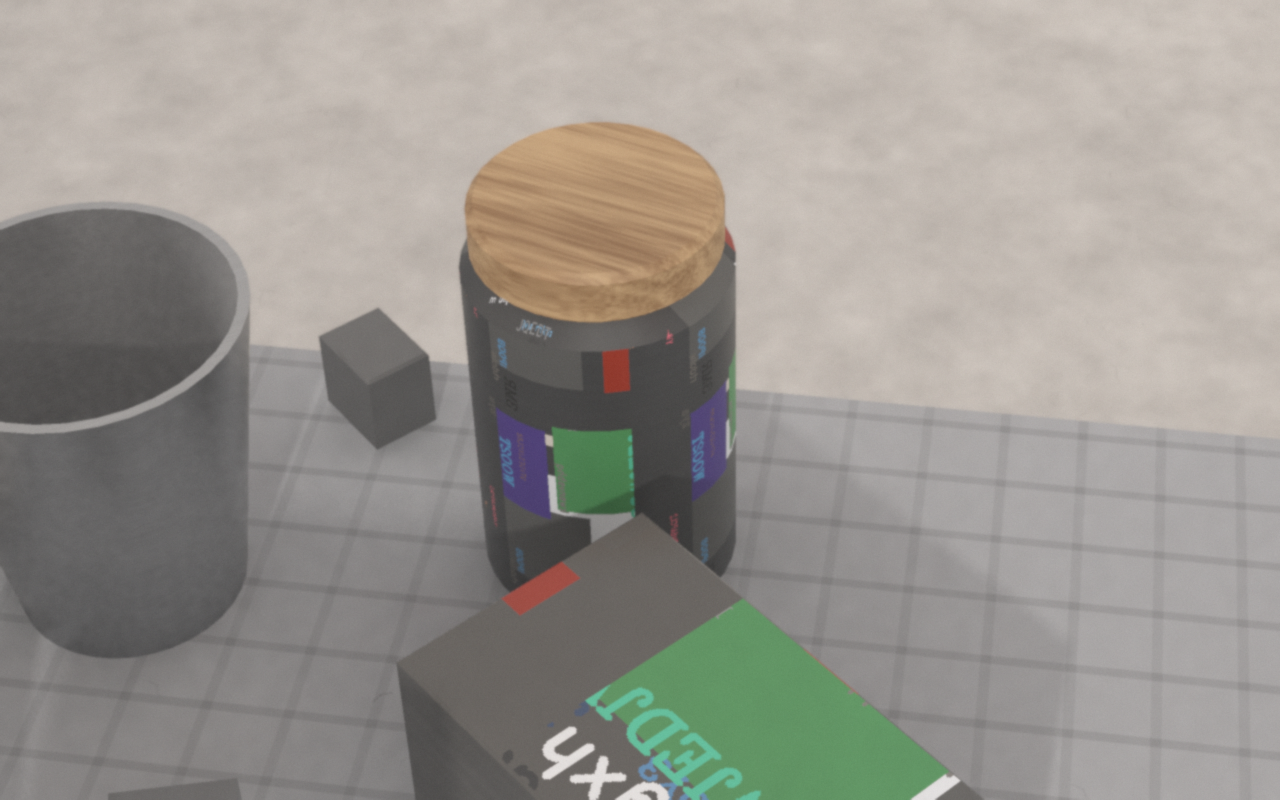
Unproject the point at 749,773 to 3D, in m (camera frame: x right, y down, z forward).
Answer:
(0.023, 0.079, 0.523)

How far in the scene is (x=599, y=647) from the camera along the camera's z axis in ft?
1.804

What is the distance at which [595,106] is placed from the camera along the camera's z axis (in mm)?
1900

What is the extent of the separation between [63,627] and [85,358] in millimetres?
73

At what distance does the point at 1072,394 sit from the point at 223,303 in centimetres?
108.6

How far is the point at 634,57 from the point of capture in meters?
1.946

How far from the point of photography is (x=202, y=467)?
0.614 meters

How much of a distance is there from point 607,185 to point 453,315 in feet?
3.719

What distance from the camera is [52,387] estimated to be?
0.666 meters

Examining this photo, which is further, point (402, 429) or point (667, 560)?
point (402, 429)

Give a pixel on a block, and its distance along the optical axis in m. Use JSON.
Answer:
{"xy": [378, 378], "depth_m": 0.692}

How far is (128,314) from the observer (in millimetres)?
659

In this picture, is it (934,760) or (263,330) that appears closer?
(934,760)

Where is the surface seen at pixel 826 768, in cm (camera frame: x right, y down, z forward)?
(3.9, 7.8, 52.3)

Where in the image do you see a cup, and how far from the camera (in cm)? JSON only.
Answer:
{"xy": [144, 477], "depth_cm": 60.0}

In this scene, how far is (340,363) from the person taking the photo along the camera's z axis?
27.59 inches

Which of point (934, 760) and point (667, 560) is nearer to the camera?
point (934, 760)

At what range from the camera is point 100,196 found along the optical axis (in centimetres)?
183.4

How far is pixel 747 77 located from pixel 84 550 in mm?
1356
